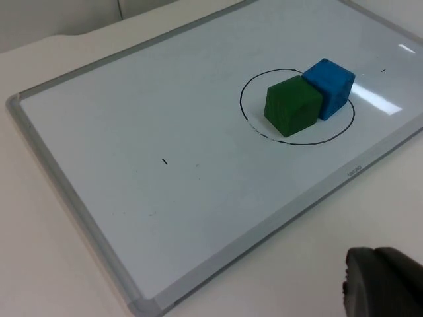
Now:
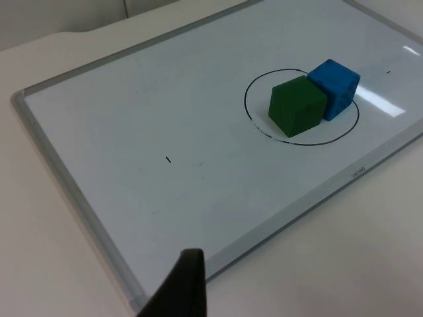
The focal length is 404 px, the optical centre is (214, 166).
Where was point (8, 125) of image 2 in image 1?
[3, 129]
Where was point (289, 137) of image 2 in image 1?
[285, 136]
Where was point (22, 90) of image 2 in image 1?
[17, 94]
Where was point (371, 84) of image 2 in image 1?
[366, 83]
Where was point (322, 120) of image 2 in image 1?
[318, 119]
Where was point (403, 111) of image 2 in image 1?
[399, 108]
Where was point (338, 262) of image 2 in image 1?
[335, 261]
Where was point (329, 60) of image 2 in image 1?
[324, 59]
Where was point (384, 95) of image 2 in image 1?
[379, 93]
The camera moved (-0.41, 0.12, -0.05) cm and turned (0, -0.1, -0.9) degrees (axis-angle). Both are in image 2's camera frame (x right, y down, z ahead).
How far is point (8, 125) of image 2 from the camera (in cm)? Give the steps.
Match in image 1: (3, 129)
Lens distortion: small
With the camera's turn undone = (3, 129) rotated by (0, 0.1, 0.9) degrees = (5, 126)
Shift in x = 5 - 8 = -3 px, too small to triangulate
Depth by eye ≈ 54.5 cm
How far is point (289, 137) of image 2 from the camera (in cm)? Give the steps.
Match in image 1: (285, 136)
Lens distortion: small
With the camera's turn undone = (285, 136) rotated by (0, 0.1, 0.9) degrees = (286, 137)
Shift in x = 286 - 289 = -3 px, too small to triangulate
Depth by eye ≈ 51.8 cm
